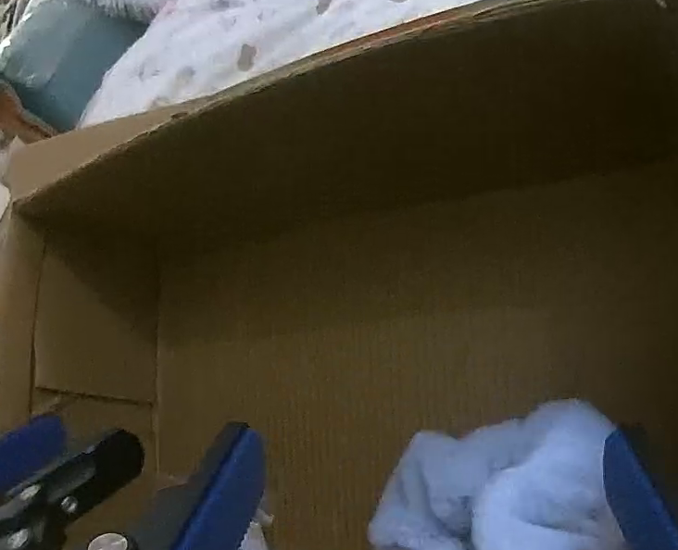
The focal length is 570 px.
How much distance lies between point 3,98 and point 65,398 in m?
0.397

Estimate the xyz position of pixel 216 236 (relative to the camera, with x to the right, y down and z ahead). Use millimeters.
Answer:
(-62, -19, 281)

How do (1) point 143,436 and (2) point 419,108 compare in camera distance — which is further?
(1) point 143,436

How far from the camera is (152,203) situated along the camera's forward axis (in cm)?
24.0

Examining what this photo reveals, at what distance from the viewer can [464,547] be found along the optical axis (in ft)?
0.525

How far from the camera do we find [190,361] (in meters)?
0.296

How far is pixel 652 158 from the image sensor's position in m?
0.184

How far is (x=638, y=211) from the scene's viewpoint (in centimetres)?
19.3

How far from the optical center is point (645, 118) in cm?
16.1

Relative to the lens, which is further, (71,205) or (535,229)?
(71,205)

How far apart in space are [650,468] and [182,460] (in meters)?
0.249

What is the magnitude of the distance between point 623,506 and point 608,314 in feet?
0.377

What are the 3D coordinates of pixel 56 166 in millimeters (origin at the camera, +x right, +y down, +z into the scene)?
(-147, -55, 265)

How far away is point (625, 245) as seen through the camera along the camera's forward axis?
7.62 inches

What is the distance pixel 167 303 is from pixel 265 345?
7.9 centimetres

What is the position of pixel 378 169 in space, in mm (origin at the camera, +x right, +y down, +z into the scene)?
(14, -39, 212)

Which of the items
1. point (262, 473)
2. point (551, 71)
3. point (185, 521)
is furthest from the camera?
point (551, 71)

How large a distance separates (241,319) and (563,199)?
0.534 ft

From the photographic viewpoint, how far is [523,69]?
146 millimetres

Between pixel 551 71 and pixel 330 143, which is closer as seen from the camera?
pixel 551 71

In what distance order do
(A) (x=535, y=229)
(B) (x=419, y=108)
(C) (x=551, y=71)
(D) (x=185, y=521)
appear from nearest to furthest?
(D) (x=185, y=521)
(C) (x=551, y=71)
(B) (x=419, y=108)
(A) (x=535, y=229)

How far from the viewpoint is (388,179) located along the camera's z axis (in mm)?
219
